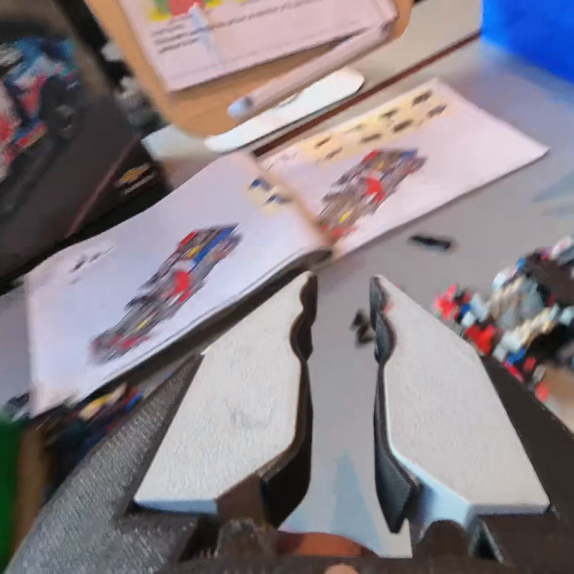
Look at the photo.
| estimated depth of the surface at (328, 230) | 38 centimeters. |
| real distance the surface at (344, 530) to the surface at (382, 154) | 37 centimeters. |
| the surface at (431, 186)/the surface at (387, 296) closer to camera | The surface at (387, 296). |
